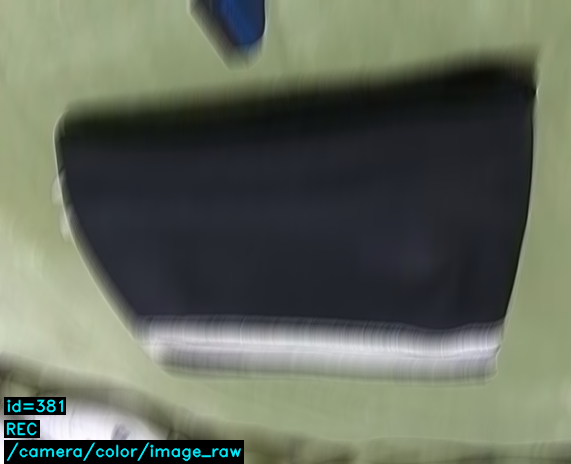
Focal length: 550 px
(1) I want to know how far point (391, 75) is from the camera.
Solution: Estimated at 11.7 inches.
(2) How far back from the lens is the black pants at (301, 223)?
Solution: Around 14.1 inches.
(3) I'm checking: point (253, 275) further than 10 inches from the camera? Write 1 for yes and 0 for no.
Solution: 1
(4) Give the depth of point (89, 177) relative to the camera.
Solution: Looks like 14.8 inches.
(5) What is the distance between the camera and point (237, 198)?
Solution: Around 13.6 inches.
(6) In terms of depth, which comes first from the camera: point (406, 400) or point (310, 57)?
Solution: Point (310, 57) is in front.
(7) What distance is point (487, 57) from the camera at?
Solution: That's 10.8 inches.
